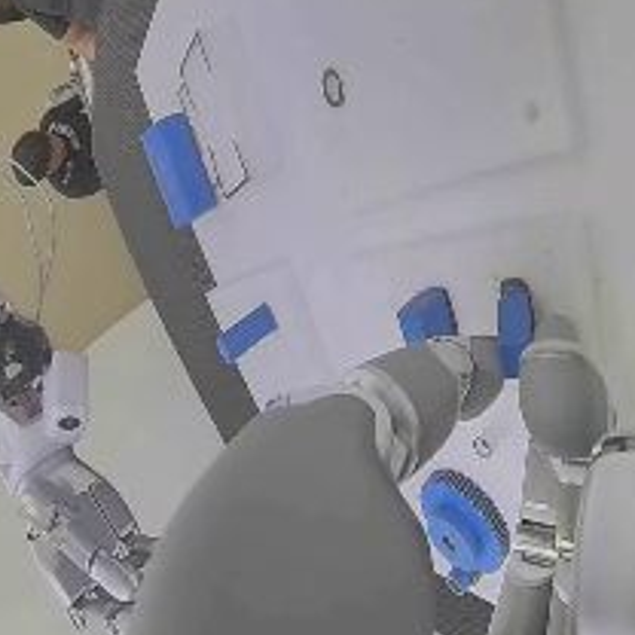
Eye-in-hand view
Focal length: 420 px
Query: Depth comparison between the spot at (206, 96) and the spot at (334, 74): which is farther?
Result: The spot at (206, 96).
Query: Depth-wise, which is further back, the spot at (367, 184) or the spot at (236, 135)?
Result: The spot at (236, 135).
Query: Is it the case that the blue gear at (462, 529) lies farther from the camera than the spot at (547, 270)?
Result: Yes.
Query: From the camera's viewpoint, is the spot at (105, 380) closer in than the spot at (203, 83)?
Result: No.
